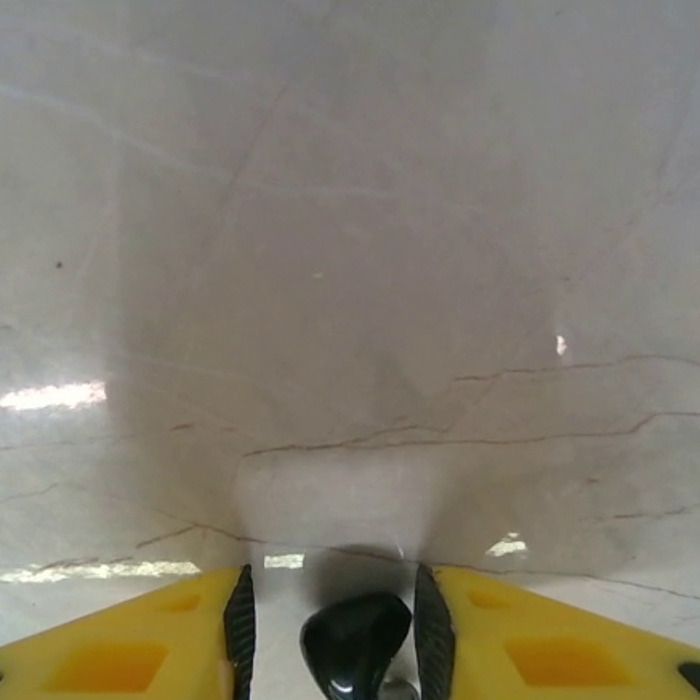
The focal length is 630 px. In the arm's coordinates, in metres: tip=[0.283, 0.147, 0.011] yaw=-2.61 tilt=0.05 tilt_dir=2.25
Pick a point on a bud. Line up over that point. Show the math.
Bud: pixel (356, 657)
Where the gripper would land: (334, 599)
Offset right in the image ≈ 0.003 m
Offset up in the image ≈ -0.004 m
Image right, in the arm's axes = (cos(yaw), sin(yaw)) = (cos(-2.61), sin(-2.61)) = (-0.862, -0.507)
Image up, in the arm's axes = (-sin(yaw), cos(yaw)) = (0.507, -0.862)
Move = offset right * image right + offset up * image up = 0.003 * (-0.862, -0.507) + (-0.004) * (0.507, -0.862) = (-0.005, 0.002) m
Target = tip + move = (0.283, 0.147) + (-0.005, 0.002) = (0.278, 0.149) m
Length of the move = sqrt((-0.005)^2 + 0.002^2) = 0.005 m
Already lined up (within 0.02 m)? 0.005 < 0.02, so yes
